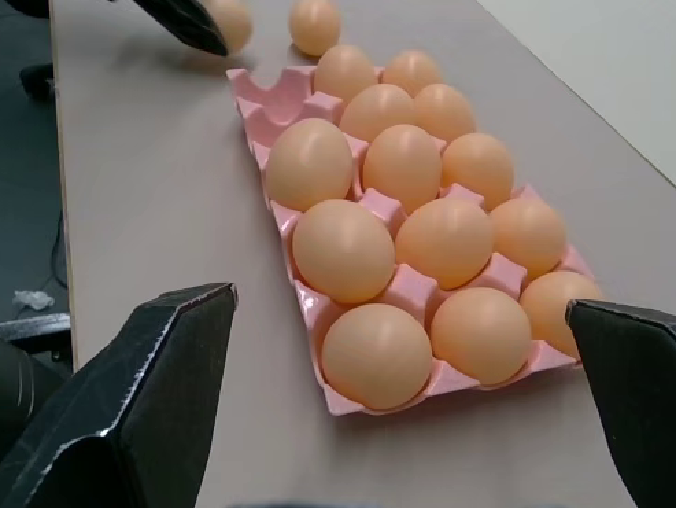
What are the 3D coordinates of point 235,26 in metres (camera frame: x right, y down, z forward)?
(-0.069, -0.153, 0.374)

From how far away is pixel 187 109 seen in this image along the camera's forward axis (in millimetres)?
349

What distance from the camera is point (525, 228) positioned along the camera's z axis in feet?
0.819

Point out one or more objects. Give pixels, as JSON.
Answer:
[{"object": "tray", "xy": [254, 96]}]

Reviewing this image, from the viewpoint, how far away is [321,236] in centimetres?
22.1

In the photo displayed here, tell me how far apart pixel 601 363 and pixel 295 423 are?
5.53 inches

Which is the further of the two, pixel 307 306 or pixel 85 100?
pixel 85 100

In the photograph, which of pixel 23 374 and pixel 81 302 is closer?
pixel 81 302

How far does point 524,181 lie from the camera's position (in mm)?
341

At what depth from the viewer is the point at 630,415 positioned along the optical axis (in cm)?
8.0

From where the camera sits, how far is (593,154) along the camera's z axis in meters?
0.371

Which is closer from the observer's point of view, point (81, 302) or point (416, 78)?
point (81, 302)

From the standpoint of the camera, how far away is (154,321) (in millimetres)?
73

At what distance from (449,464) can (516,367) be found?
4.6 centimetres

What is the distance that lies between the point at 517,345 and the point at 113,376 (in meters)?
0.172

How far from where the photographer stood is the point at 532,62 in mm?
466

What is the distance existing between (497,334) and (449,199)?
7.1 centimetres

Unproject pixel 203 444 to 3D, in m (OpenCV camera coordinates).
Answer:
(-0.020, 0.029, 0.082)
